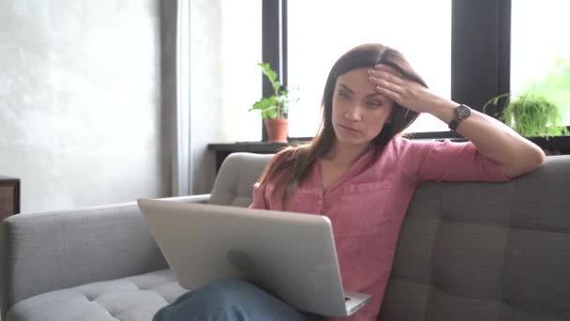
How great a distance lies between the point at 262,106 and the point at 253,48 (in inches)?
22.9

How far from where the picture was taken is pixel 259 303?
739mm

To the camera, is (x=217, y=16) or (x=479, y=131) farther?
(x=217, y=16)

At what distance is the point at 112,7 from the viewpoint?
89.0 inches

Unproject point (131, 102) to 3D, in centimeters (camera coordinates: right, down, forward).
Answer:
(-82, -31, 234)

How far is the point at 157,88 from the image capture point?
2445mm

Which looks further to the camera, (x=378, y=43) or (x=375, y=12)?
(x=375, y=12)

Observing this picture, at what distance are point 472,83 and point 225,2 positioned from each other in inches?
62.8

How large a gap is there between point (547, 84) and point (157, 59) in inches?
75.1

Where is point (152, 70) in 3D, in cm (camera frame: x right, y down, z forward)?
(-74, -50, 243)

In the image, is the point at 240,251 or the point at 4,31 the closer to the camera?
the point at 240,251

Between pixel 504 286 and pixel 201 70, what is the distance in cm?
202

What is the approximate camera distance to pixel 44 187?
206 centimetres

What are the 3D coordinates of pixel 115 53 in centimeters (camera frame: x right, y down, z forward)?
(-88, -56, 227)

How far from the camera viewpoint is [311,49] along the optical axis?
2.43 m

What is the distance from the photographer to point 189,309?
706 mm

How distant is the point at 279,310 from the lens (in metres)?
0.76

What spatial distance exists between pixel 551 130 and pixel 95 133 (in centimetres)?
199

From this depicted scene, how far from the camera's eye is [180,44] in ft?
7.89

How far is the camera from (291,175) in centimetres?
109

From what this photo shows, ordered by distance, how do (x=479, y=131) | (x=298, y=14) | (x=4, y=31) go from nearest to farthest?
(x=479, y=131)
(x=4, y=31)
(x=298, y=14)

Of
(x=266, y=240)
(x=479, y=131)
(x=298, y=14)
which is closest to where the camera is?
(x=266, y=240)

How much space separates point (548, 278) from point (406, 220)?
32 centimetres
